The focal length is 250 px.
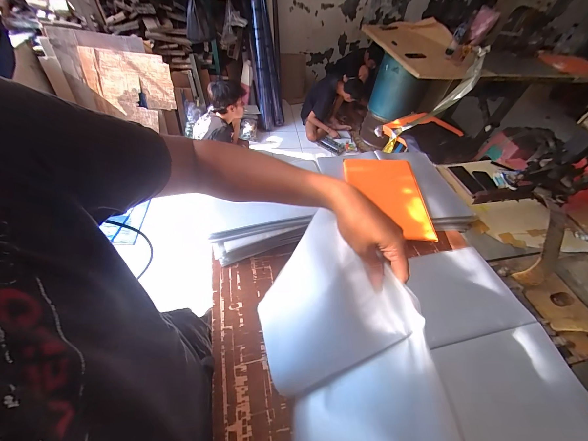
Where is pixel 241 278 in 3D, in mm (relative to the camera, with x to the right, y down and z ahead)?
(-143, 159, 675)

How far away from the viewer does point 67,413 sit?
17.7 centimetres

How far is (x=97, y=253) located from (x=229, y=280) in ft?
1.483

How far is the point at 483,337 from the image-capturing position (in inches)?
23.72

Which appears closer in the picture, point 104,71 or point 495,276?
point 495,276

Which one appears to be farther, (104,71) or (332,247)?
(104,71)

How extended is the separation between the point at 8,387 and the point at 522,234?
1.188m

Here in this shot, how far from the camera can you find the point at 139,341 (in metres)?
0.266

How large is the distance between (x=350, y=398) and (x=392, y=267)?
0.201 metres

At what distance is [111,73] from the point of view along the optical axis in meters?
2.088

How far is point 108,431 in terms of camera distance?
20.2 centimetres

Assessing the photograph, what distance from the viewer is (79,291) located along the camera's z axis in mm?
210

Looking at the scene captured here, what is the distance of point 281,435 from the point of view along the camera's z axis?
0.473 metres

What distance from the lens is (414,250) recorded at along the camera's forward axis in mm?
755

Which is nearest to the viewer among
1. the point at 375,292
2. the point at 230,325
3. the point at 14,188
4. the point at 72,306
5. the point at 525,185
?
the point at 14,188

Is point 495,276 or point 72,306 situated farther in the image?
point 495,276

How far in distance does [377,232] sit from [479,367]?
1.668 ft

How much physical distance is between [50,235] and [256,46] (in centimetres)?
277.7

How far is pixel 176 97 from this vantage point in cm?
220.2

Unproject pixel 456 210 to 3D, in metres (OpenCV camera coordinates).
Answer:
(0.548, -0.033, 0.834)

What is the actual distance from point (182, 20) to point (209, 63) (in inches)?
14.29

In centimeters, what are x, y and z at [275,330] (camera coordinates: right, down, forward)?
(-4.1, 24.2, 54.3)

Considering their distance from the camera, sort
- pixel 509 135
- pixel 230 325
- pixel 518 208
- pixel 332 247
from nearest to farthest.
pixel 332 247
pixel 230 325
pixel 518 208
pixel 509 135
